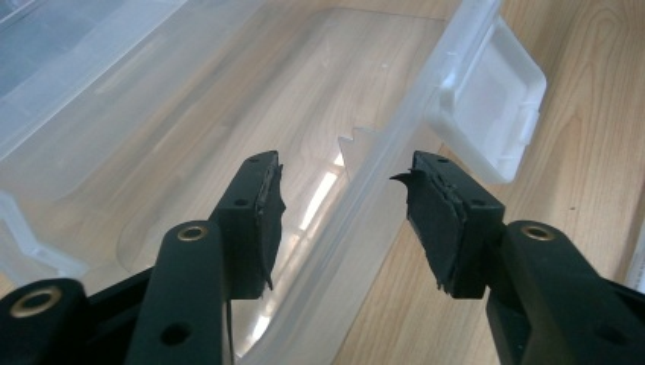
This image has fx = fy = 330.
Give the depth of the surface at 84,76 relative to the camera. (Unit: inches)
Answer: About 13.5in.
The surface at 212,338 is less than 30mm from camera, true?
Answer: No
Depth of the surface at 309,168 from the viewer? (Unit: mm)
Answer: It's 233mm away.
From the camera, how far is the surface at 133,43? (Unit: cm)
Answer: The depth is 36.3cm.
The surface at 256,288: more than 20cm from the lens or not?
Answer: No
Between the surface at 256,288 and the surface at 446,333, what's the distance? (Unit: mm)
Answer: Just about 122mm.
